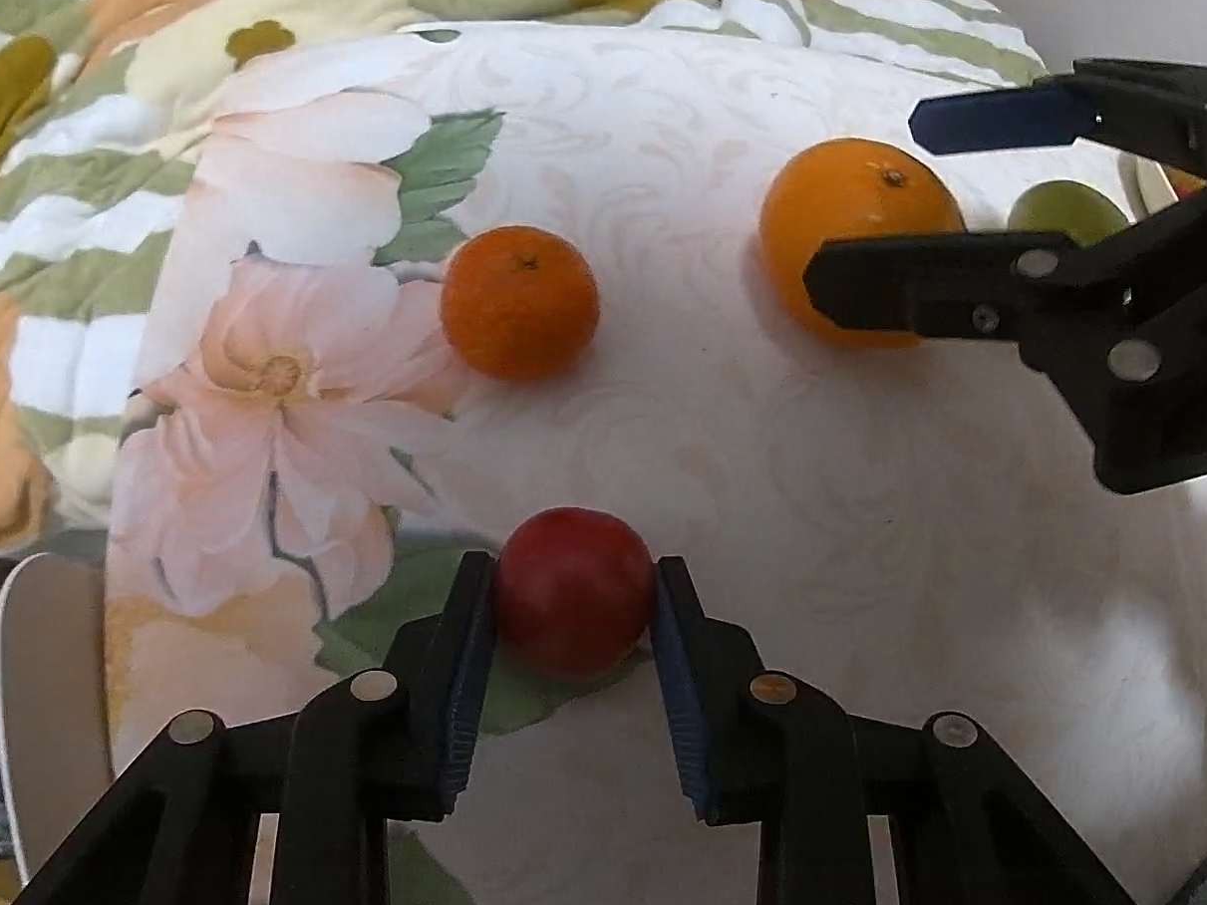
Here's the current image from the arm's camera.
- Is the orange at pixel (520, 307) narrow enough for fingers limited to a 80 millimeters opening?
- Yes
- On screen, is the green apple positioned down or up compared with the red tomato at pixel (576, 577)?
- Up
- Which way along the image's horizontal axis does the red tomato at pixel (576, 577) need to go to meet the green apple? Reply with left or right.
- Right
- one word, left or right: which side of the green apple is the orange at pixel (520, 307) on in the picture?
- Left
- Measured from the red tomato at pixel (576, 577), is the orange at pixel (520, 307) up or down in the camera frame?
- Up
